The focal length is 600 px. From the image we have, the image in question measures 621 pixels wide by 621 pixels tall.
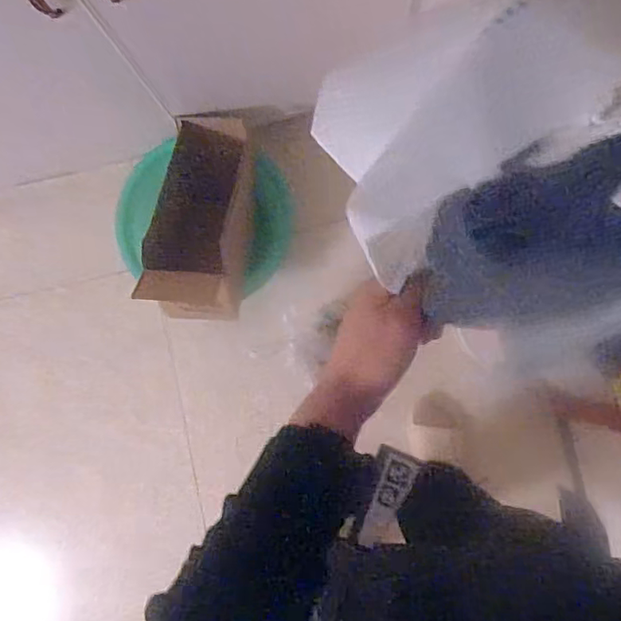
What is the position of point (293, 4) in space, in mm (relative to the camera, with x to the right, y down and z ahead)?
(-32, -579, 1126)

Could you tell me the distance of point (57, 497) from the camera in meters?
1.654

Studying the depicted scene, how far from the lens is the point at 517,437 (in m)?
1.277

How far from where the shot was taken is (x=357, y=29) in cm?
119.4

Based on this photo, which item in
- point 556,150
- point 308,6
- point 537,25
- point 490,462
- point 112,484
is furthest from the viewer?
point 112,484

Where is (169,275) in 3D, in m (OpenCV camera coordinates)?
(-0.262, -0.066, 1.111)

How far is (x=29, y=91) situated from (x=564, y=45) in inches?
56.24

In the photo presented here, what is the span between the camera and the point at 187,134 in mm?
1097

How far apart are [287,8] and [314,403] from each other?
3.138 ft

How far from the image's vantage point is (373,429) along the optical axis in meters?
1.297

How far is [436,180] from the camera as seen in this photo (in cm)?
36.2

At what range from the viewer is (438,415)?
4.289ft

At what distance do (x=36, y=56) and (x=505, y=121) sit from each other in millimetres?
1437

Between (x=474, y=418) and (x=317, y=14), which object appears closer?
(x=317, y=14)

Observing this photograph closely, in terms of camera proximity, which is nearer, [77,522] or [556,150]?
[556,150]

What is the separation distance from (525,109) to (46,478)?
5.485ft

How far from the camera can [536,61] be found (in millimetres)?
357

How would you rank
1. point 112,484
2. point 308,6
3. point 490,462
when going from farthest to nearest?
1. point 112,484
2. point 490,462
3. point 308,6

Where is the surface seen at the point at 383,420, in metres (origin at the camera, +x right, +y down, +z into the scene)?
(0.160, 0.243, 1.310)

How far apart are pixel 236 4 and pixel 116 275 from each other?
0.910 meters

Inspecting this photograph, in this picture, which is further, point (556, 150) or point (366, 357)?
point (366, 357)

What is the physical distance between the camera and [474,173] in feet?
1.138

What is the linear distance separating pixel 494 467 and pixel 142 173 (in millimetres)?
970
